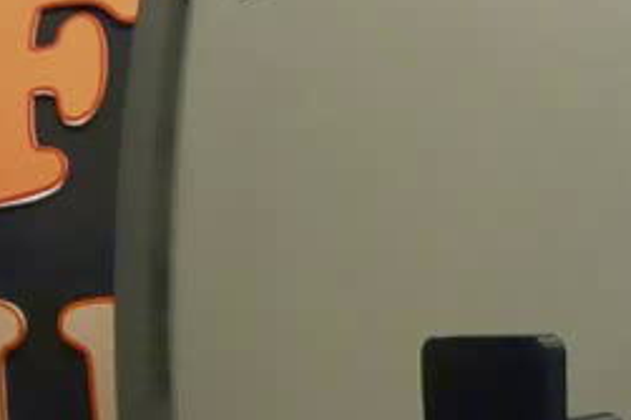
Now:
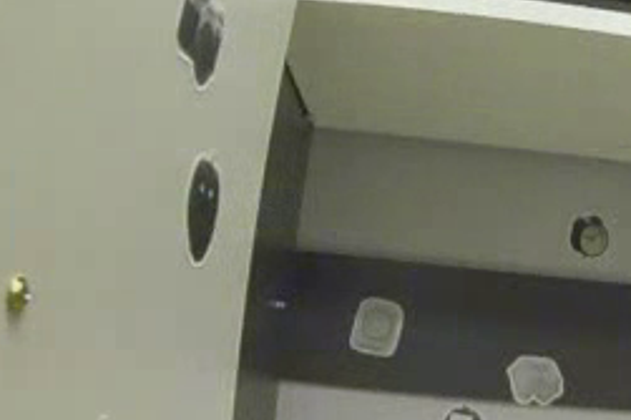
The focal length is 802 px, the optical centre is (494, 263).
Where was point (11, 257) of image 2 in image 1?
moved
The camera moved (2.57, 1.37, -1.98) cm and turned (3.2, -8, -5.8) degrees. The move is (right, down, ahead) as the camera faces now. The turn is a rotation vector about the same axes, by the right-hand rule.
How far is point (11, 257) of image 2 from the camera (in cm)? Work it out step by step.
In image 1: it moved, so can't triangulate
Depth: about 7.9 cm
